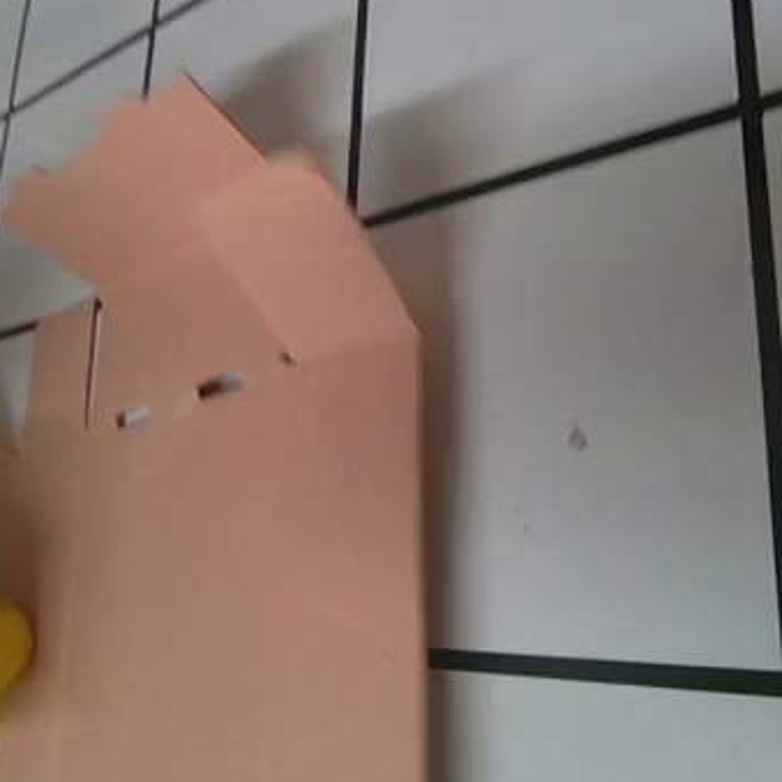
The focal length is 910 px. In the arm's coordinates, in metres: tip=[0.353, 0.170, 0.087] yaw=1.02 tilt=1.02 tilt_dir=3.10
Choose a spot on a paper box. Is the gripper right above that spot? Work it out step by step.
Paper box: pixel (252, 587)
Going straight down, the gripper lands at: (719, 684)
Offset right in the picture ~ -0.112 m
Offset up in the picture ~ 0.025 m
Picture right, in the arm's axes = (cos(yaw), sin(yaw)) = (cos(1.02), sin(1.02)) = (0.523, 0.852)
Picture up, in the arm's axes = (-sin(yaw), cos(yaw)) = (-0.852, 0.523)
Move = offset right * picture right + offset up * picture up = -0.112 * (0.523, 0.852) + 0.025 * (-0.852, 0.523) = (-0.080, -0.082) m
New position = tip + move = (0.353, 0.170) + (-0.080, -0.082) = (0.273, 0.088) m
Length of the move = sqrt((-0.080)**2 + (-0.082)**2) = 0.115 m
Lined up (within 0.02 m)? 0.115 >= 0.02, so no
